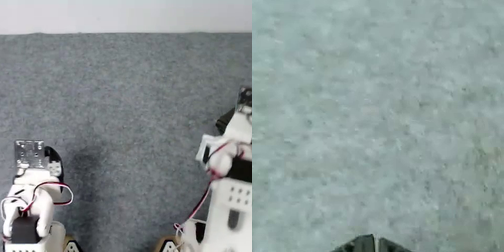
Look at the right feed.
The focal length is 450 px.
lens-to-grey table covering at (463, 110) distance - 28.1 cm
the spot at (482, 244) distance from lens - 22.0 cm
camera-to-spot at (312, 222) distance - 23.5 cm
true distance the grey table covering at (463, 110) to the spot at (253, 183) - 13.1 cm
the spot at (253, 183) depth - 25.3 cm
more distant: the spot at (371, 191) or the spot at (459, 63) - the spot at (459, 63)
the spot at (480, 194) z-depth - 23.9 cm
